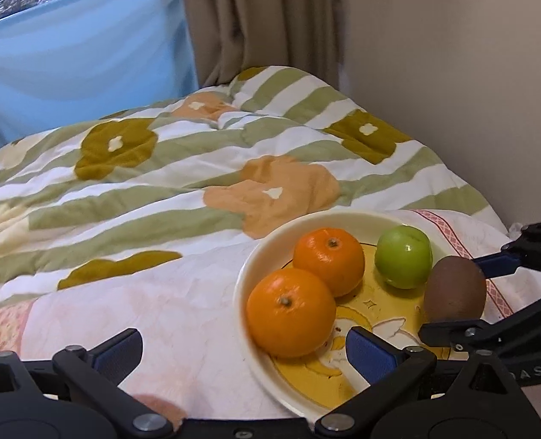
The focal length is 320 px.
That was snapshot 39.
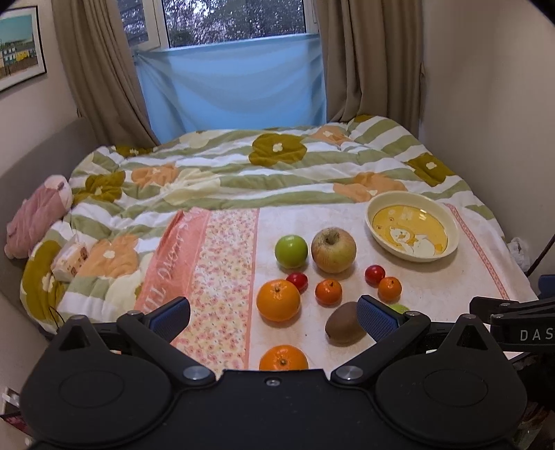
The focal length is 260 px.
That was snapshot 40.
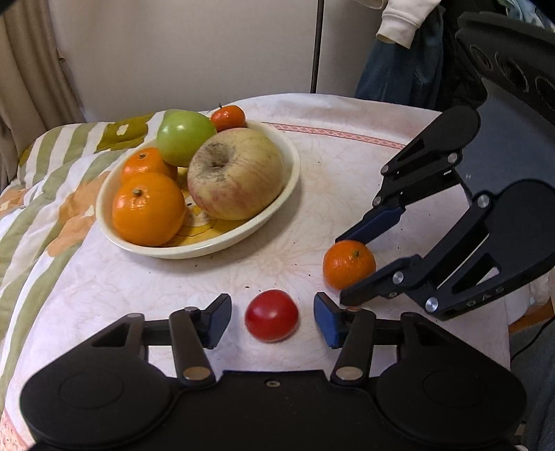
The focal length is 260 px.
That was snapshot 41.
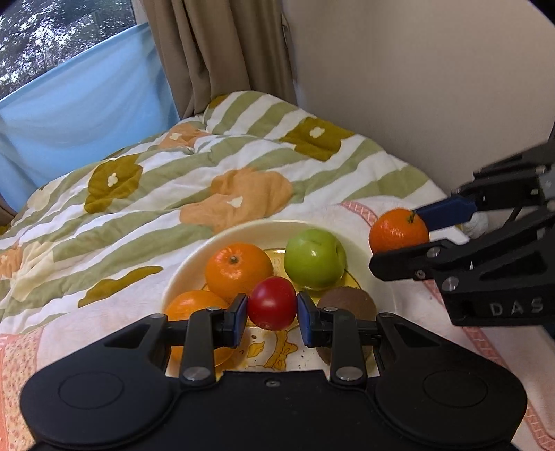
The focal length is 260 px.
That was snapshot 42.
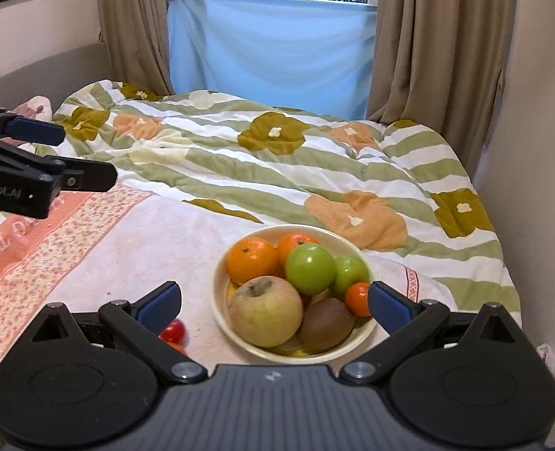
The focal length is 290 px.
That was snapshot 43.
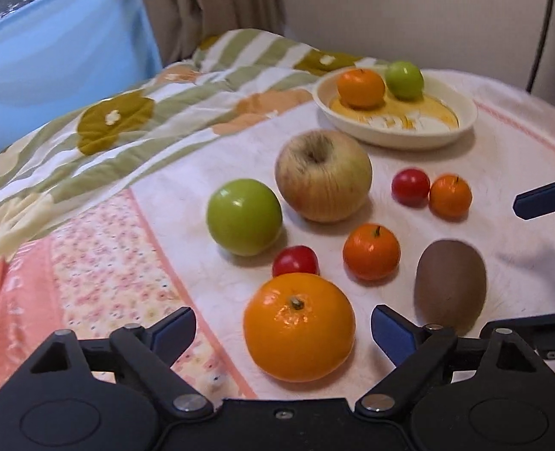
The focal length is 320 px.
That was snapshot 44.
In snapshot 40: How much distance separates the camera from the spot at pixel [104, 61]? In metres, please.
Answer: About 0.97 m.
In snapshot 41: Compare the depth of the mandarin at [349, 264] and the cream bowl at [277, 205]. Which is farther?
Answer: The cream bowl.
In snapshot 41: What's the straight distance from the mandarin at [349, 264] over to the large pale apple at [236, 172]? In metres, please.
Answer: About 0.09 m.
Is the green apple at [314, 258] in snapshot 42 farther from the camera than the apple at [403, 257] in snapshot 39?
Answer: No.
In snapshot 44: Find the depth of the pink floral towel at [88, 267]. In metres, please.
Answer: About 0.25 m.
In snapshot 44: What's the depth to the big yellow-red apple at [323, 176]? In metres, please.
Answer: About 0.21 m.
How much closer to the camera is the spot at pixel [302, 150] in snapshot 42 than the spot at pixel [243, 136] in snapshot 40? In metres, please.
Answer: 0.48 m.
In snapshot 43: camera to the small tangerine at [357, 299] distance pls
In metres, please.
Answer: About 0.30 m.
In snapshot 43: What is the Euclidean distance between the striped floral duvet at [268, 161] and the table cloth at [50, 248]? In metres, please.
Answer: About 0.70 m.
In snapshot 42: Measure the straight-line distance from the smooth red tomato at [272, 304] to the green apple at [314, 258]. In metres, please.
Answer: About 0.07 m.
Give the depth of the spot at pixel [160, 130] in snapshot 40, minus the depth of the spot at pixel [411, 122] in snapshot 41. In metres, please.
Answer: 1.24 m.
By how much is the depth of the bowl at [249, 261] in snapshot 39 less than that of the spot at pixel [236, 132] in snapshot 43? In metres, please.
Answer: 0.82 m.
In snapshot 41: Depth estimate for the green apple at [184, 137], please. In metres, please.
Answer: About 0.19 m.
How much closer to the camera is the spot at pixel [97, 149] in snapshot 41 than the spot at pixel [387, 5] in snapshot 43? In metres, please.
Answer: 0.19 m.
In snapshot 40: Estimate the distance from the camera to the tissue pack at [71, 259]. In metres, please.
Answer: About 0.66 m.
